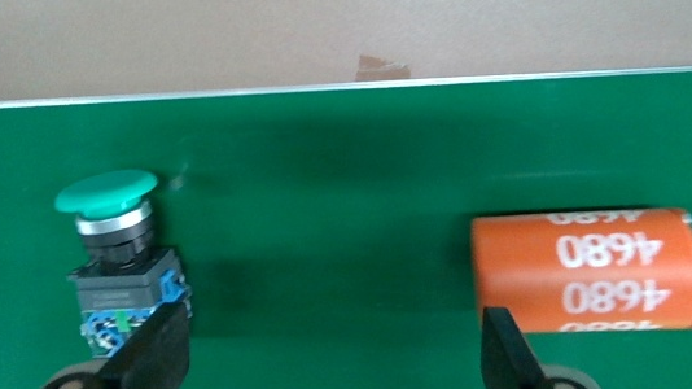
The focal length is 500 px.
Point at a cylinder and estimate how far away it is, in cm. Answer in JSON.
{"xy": [590, 272], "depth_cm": 18.2}
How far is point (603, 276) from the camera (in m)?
0.181
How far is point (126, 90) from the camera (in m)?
0.295
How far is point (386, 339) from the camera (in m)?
0.225
